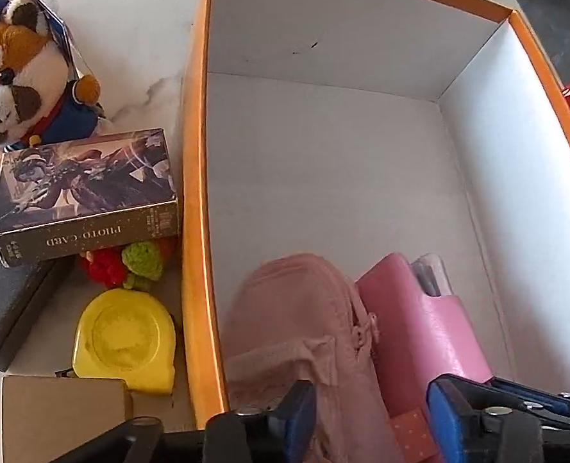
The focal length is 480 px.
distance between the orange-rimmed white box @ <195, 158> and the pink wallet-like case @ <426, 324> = 5 inches
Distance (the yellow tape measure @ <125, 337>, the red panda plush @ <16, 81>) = 5 inches
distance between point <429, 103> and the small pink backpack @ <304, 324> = 10 inches
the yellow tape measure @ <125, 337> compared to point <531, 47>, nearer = The yellow tape measure @ <125, 337>
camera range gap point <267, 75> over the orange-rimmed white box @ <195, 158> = 6 inches
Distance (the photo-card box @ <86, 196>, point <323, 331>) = 5 inches
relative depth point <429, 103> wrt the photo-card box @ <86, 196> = 7 inches
